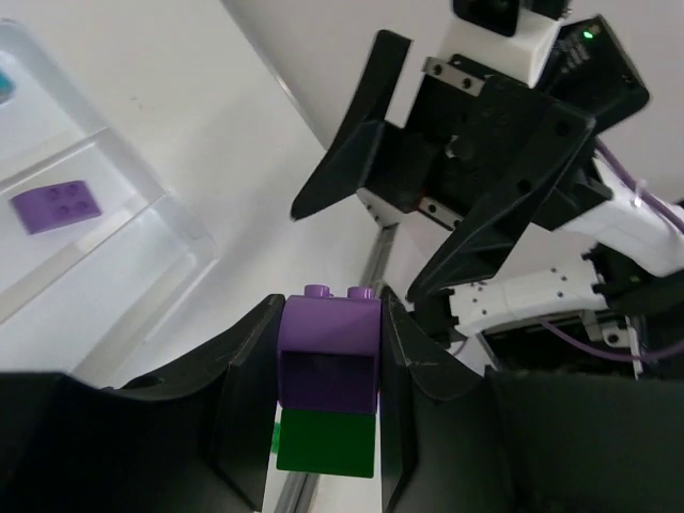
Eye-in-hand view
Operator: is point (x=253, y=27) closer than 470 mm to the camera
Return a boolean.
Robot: false
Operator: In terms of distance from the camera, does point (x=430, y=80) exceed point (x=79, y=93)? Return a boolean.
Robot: false
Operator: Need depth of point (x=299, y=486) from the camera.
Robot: 485 mm
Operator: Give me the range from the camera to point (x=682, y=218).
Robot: 424 mm
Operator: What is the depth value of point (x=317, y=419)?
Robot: 135 mm
